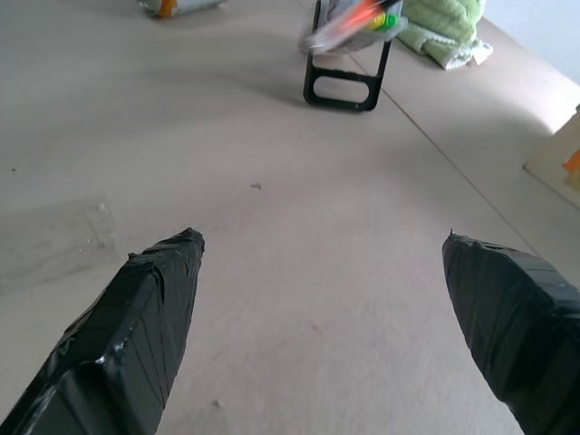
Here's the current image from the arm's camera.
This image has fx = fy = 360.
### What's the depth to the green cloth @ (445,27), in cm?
46.0 centimeters.

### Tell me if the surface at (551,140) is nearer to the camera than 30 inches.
Yes.

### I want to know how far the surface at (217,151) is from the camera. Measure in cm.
25.7 centimeters.

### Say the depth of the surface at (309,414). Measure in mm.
160 millimeters.

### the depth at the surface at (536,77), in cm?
51.6 centimeters.

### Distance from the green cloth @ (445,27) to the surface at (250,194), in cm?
39.6 centimeters.

